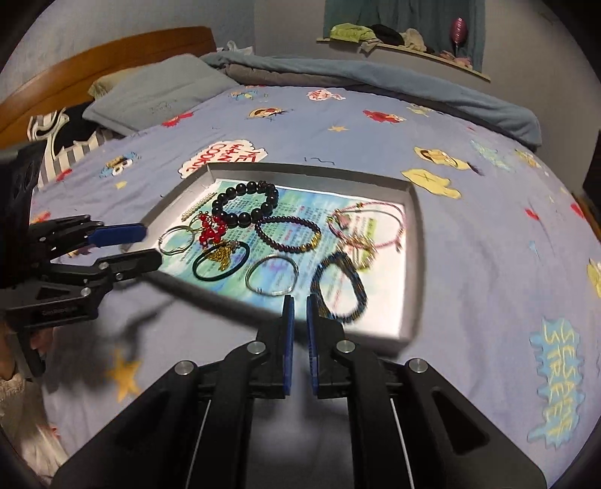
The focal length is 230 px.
How far back from the lens is the grey pillow at (158,90)? Roughly is fine. Answer: 65 centimeters
Given the shallow grey tray at (411,271) and the spot at pixel (153,187), return the one closer to the camera. Answer: the shallow grey tray at (411,271)
How far is the spot at pixel (496,253) from me, looking through this camera? Roughly is fine. Answer: 20 centimeters
Which of the spot at pixel (274,444) and the spot at pixel (320,105) is the camera farther from? Answer: the spot at pixel (320,105)
